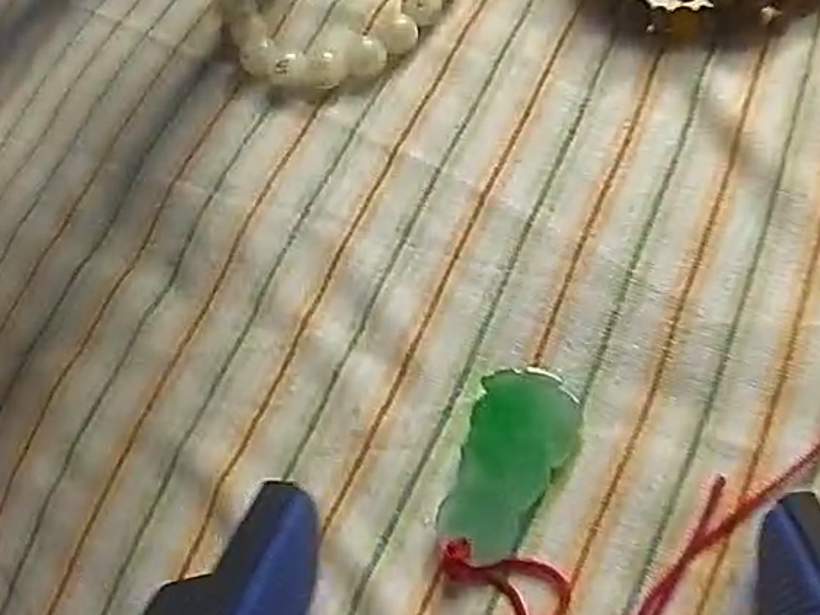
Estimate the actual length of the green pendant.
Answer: 31 mm
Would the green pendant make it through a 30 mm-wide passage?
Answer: yes
